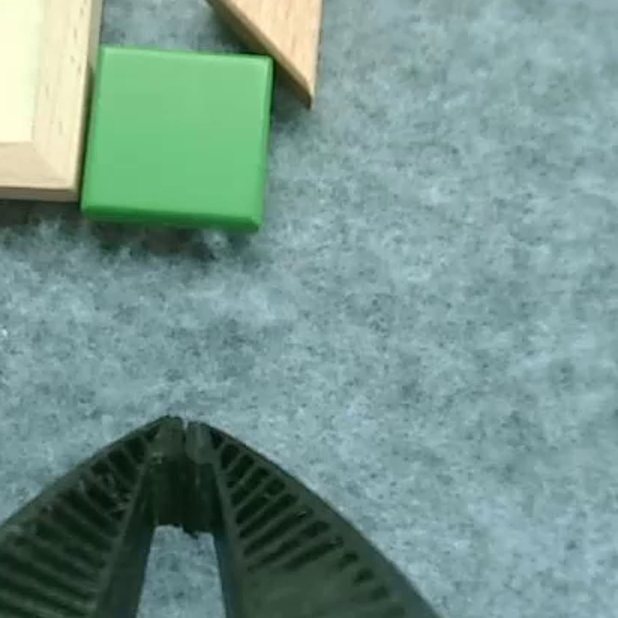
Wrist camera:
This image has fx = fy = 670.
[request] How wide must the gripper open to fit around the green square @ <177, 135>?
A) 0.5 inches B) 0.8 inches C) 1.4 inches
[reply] C) 1.4 inches
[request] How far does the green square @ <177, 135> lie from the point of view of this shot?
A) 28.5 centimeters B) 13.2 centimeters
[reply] B) 13.2 centimeters
